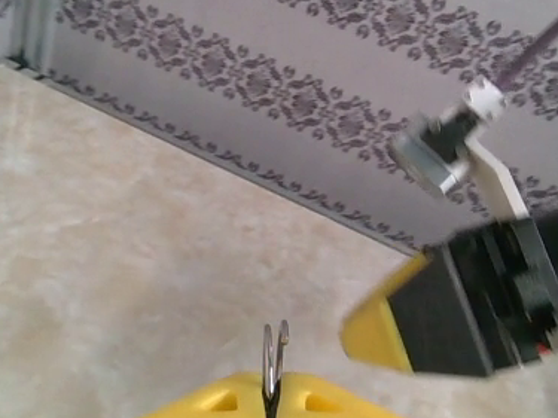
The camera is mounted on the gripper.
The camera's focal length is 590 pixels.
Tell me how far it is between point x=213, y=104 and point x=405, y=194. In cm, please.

Close to 25.7 centimeters.

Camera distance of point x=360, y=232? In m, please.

Roughly 0.669 meters from the viewpoint.

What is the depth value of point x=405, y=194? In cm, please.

Roughly 70.2 centimeters.

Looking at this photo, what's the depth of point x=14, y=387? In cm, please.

It's about 36.7 centimeters away.

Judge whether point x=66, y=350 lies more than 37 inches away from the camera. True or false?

False.

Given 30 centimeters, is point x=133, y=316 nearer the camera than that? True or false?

False.

